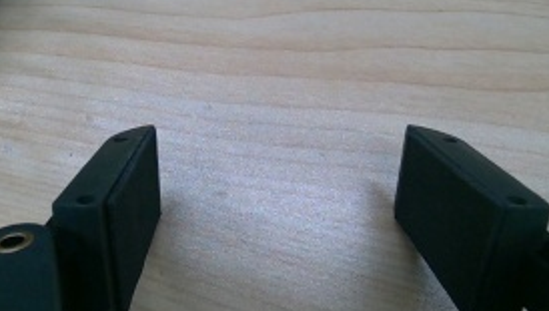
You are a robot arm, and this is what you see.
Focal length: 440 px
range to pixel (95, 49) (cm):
13
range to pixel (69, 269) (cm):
7
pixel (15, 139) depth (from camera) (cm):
11
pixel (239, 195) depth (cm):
11
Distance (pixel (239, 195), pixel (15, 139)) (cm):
6
